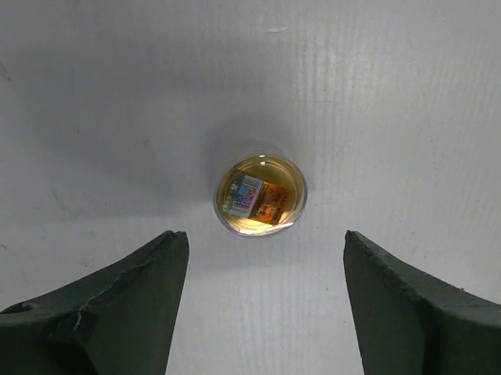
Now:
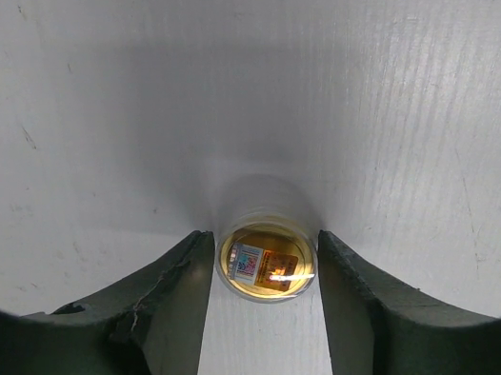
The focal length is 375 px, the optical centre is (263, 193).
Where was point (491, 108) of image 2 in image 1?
[440, 25]
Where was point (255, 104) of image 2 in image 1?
[245, 24]
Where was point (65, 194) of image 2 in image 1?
[43, 132]
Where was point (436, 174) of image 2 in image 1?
[400, 88]
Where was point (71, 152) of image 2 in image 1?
[52, 83]
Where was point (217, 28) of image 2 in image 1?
out of view
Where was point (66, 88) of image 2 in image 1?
[46, 8]
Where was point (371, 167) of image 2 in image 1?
[348, 84]
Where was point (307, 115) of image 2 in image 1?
[291, 35]
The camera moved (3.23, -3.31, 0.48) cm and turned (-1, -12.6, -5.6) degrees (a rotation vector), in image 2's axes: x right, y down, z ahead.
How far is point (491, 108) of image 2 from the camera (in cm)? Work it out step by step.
Same point in image 1: (440, 25)
Lens distortion: small
With the camera's turn undone = (440, 25) rotated by (1, 12.6, 5.6) degrees = (576, 16)
Parallax in y = 16 − 108 = -92 px
Pixels from centre = 16 − 193 = -177 px
Depth = (focal length × move down − pixels from centre × move ahead) ÷ parallax = (375 × (-3.31) − (-177) × 0.48) ÷ (-92) = (-1241.25 − (-84.96)) ÷ (-92) = -1156.29 ÷ (-92) = 12.6 cm
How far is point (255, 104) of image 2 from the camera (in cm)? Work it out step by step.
Same point in image 1: (245, 24)
Lens distortion: small
With the camera's turn undone = (245, 24) rotated by (1, 12.6, 5.6) degrees = (346, 16)
Parallax in x = 346 − 255 = 91 px
Pixels from centre = 346 − 263 = 83 px
Depth = (focal length × move right − pixels from centre × move ahead) ÷ parallax = (375 × 3.23 − 83 × 0.48) ÷ 91 = (1211.25 − 39.84) ÷ 91 = 1171.41 ÷ 91 = 12.9 cm
